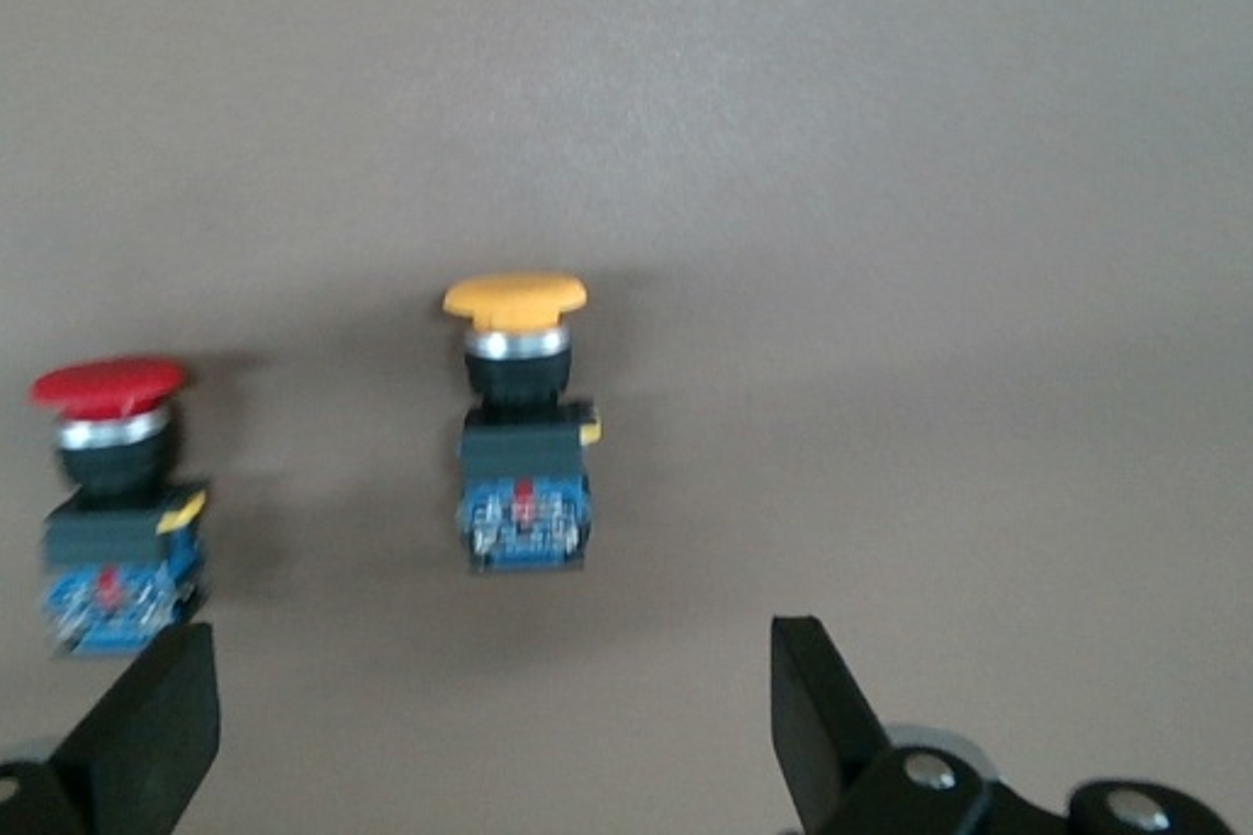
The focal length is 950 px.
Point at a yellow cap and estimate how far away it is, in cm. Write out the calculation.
Location: (519, 303)
Endpoints: (444, 303), (585, 303)
Size in the image = 585 - 444 = 141 px
Physical size ~ 3.9 cm
Depth = focal length * physical size / size in the image = 950 * 3.9 / 141 = 26.3 cm
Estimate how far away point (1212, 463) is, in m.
0.286
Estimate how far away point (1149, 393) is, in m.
0.284
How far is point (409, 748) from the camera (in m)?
0.291
